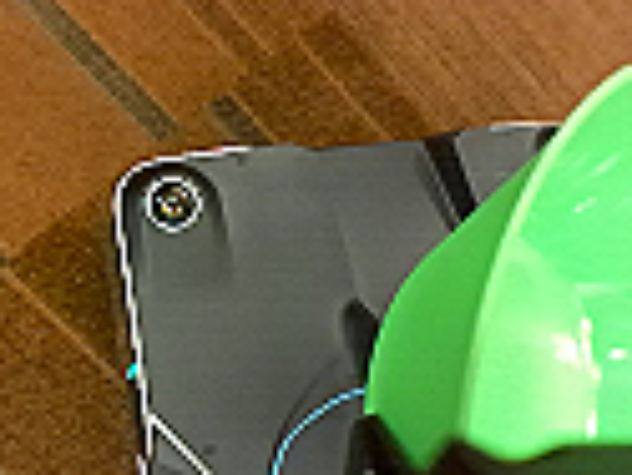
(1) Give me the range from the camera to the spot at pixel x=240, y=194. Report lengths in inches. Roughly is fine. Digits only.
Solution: 19
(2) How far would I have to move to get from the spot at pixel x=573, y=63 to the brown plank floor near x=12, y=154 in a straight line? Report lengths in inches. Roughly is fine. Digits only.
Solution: 48
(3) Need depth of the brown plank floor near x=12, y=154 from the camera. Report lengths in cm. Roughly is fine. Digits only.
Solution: 67
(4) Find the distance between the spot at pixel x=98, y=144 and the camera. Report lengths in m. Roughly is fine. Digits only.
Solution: 0.72
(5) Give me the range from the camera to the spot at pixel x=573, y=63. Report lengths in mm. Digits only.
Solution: 1137
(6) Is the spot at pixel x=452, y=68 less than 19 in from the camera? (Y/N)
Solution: N
